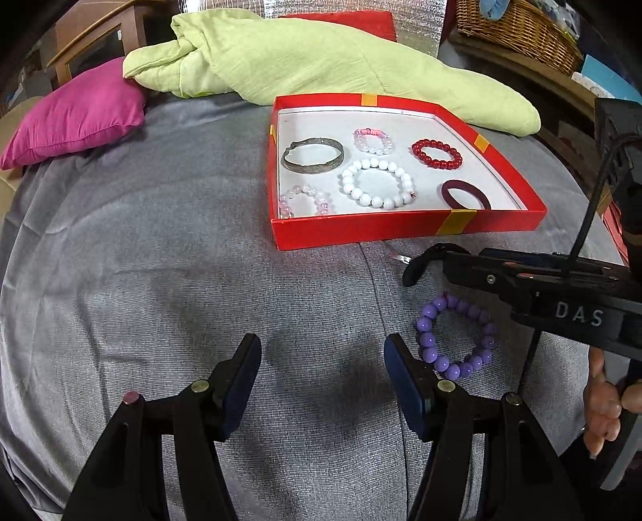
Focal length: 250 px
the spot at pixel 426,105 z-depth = 30.7 cm.
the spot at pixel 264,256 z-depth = 16.7 cm.
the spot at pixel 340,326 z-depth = 14.2 cm.
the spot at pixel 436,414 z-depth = 6.7 cm.
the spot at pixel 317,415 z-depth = 11.6 cm.
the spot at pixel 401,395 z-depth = 8.8 cm.
